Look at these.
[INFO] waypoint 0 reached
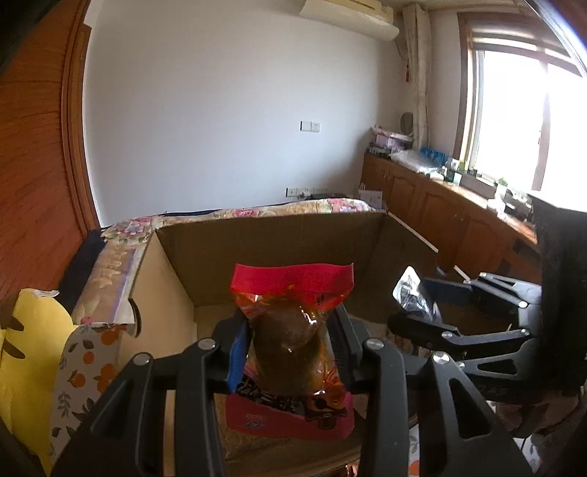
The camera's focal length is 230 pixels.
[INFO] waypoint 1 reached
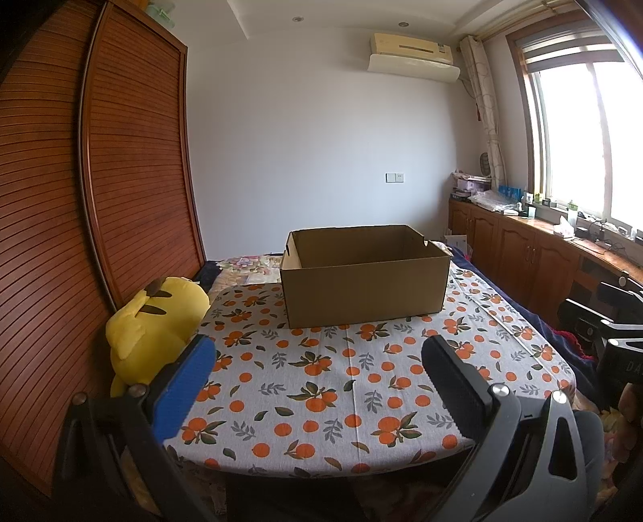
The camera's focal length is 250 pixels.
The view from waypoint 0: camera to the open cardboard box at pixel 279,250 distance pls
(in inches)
10.8

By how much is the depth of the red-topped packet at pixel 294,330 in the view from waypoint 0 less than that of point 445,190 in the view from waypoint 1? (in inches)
79.0

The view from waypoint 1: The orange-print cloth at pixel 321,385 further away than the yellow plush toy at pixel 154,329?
Nope

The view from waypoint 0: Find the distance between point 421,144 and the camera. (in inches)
62.2

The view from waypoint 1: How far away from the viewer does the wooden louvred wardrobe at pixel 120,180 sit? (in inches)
23.4

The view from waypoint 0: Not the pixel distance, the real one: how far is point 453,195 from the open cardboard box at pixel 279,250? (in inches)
54.7

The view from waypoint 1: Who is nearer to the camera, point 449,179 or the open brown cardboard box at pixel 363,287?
open brown cardboard box at pixel 363,287

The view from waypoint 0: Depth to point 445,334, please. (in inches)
4.2

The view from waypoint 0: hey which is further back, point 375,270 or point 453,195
point 453,195

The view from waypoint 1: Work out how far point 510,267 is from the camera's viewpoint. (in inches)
53.8

